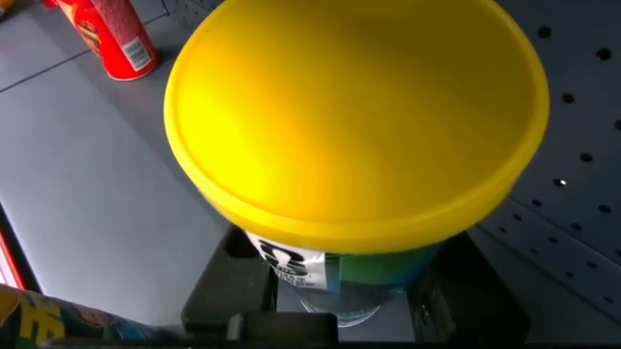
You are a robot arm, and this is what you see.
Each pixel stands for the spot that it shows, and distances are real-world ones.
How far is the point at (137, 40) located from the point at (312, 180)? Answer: 39.9 centimetres
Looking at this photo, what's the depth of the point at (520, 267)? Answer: 24.0 centimetres
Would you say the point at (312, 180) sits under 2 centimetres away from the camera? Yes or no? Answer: No
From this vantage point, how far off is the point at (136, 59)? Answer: 37.4 centimetres
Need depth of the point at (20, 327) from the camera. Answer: 11.3 centimetres
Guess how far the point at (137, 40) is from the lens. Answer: 36.4 centimetres
